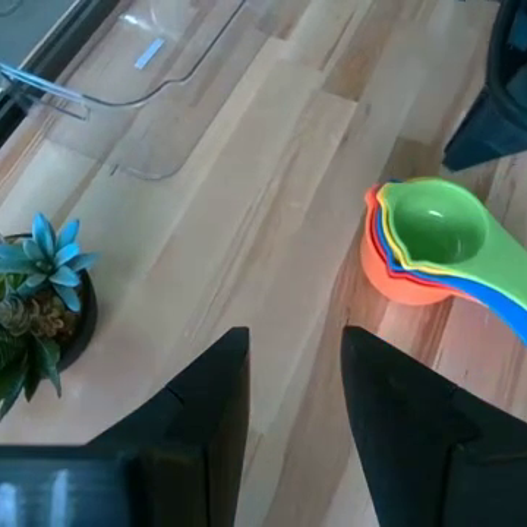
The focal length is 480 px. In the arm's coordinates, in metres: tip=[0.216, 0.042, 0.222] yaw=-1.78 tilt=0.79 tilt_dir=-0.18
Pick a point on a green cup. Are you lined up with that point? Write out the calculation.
Green cup: pixel (441, 227)
Spot straight below the gripper: (285, 445)
Offset right in the image ≈ 0.112 m
Offset up in the image ≈ 0.137 m
Image right, in the arm's axes = (cos(yaw), sin(yaw)) = (cos(-1.78), sin(-1.78)) = (-0.208, -0.978)
Image up, in the arm's axes = (-sin(yaw), cos(yaw)) = (0.978, -0.208)
Move = offset right × image right + offset up × image up = 0.112 × (-0.208, -0.978) + 0.137 × (0.978, -0.208) = (0.111, -0.138) m
Goal = tip + move = (0.216, 0.042) + (0.111, -0.138) = (0.327, -0.096) m
Distance to move = √(0.111² + (-0.138)²) = 0.177 m
Lined up (within 0.02 m)? 0.177 ≥ 0.02, so no
